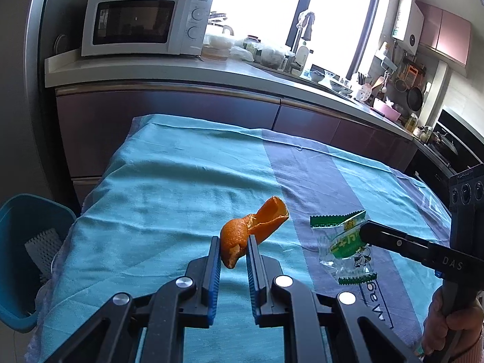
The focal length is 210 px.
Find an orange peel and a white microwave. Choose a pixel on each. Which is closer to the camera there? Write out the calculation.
Orange peel: at (262, 223), depth ≈ 13.7 cm
White microwave: at (144, 23), depth ≈ 47.9 cm
Depths: 13.7 < 47.9
Closer to the camera: orange peel
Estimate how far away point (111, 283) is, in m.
0.137
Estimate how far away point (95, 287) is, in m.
0.129
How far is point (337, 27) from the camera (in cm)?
108.0
